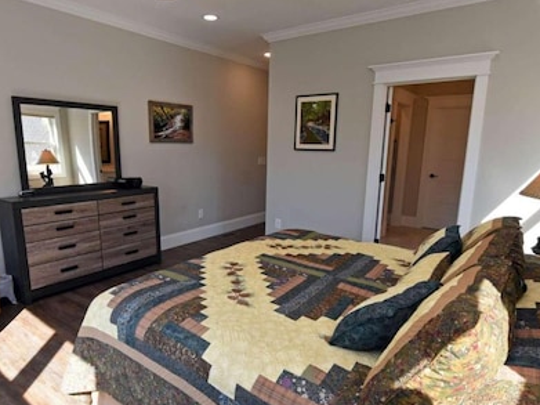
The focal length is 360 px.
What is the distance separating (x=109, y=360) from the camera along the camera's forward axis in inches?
62.9

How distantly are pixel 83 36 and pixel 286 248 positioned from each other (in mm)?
3019

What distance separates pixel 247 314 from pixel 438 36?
3.23 meters

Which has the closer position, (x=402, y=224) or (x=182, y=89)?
(x=182, y=89)

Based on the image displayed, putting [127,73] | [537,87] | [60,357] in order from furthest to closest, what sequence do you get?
[127,73]
[537,87]
[60,357]

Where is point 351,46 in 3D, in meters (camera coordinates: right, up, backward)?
(0.85, 1.63, -3.94)

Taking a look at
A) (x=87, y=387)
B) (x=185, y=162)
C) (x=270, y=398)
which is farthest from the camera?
(x=185, y=162)

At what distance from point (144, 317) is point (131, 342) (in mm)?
115

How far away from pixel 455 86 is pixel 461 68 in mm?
2489

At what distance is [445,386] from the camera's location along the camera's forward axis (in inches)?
38.0

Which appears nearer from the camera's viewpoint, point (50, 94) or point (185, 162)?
point (50, 94)

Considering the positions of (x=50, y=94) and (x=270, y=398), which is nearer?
(x=270, y=398)

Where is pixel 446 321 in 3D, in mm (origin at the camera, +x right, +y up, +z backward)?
(479, -326, -999)

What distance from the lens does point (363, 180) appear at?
3.99 m

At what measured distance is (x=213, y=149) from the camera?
17.4 feet

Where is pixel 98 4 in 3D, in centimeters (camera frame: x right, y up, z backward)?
(-166, 190, -352)

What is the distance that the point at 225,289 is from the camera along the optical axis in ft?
5.96

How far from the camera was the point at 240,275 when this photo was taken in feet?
6.62

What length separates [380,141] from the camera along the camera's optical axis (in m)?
3.86

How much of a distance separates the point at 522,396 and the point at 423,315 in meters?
0.32

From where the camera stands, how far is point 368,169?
3.94 m

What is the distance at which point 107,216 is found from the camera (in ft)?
11.7

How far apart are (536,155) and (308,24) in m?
2.54
